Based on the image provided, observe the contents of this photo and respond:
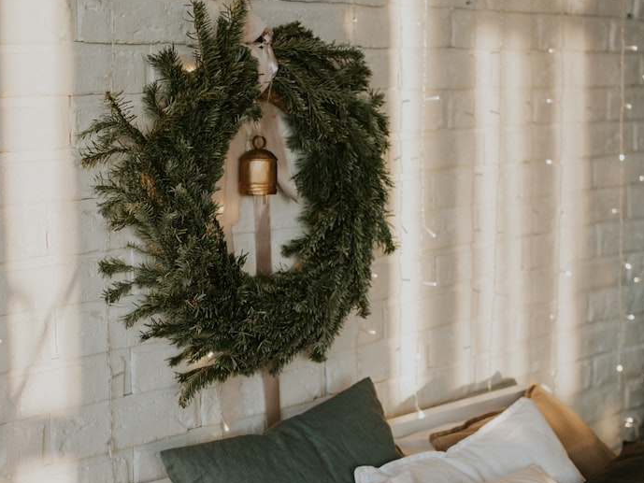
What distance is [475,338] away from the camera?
7.72 feet

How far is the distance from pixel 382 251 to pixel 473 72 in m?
0.54

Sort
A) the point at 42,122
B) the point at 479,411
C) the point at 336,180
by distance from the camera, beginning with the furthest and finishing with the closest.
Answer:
the point at 479,411 → the point at 336,180 → the point at 42,122

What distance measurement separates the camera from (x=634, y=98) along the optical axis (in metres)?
2.66

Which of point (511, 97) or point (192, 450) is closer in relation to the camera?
point (192, 450)

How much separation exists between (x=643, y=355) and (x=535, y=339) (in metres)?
0.54

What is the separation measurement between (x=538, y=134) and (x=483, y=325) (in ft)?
1.85

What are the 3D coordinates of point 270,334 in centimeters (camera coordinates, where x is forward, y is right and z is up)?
(179, -11, -19)

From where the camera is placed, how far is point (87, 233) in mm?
1641

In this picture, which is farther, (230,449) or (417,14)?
(417,14)

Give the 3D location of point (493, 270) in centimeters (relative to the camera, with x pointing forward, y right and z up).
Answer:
(237, 47, -8)

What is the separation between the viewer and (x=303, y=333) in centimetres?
184

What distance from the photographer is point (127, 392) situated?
172cm

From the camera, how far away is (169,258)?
1.65 metres

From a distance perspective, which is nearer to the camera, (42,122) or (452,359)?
(42,122)

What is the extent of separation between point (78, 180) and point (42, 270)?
18cm

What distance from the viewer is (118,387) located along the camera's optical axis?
171 cm

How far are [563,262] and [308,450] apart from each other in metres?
1.11

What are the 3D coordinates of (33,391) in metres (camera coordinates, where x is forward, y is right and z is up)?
(1.60, -0.53, -0.28)

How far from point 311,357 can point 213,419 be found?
0.26 meters

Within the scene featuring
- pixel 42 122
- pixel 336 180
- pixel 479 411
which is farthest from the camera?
pixel 479 411

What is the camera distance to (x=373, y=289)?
2116 millimetres

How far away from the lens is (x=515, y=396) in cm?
238
